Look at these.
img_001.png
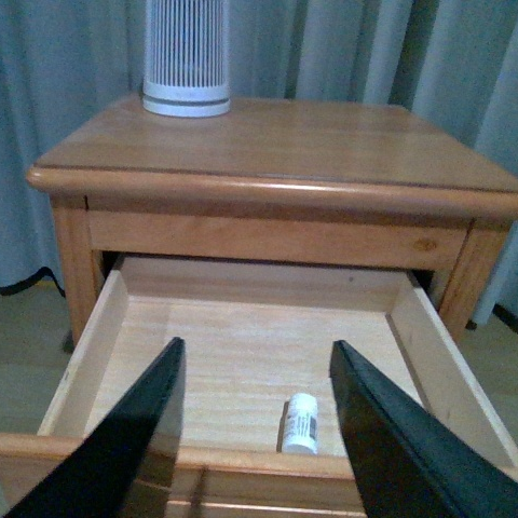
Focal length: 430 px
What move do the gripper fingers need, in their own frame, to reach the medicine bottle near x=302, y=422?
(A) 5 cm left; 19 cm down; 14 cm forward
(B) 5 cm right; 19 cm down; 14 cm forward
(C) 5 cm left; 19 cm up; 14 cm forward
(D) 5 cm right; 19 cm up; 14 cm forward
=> (B) 5 cm right; 19 cm down; 14 cm forward
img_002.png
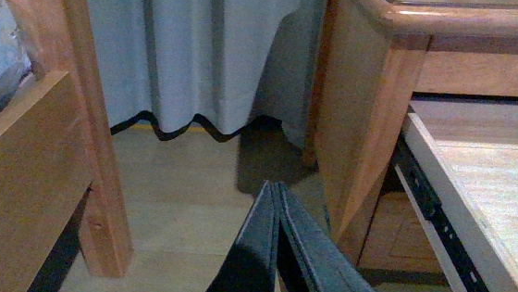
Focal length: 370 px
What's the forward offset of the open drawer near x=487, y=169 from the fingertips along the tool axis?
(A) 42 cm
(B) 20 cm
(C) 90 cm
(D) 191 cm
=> (B) 20 cm
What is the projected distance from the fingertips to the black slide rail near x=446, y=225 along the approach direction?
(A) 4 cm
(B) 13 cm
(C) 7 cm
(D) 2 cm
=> (B) 13 cm
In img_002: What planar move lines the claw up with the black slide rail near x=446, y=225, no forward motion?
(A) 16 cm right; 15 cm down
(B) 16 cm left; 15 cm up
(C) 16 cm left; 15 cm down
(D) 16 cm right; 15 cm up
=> (A) 16 cm right; 15 cm down
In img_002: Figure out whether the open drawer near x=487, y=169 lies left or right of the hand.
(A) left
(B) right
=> (B) right
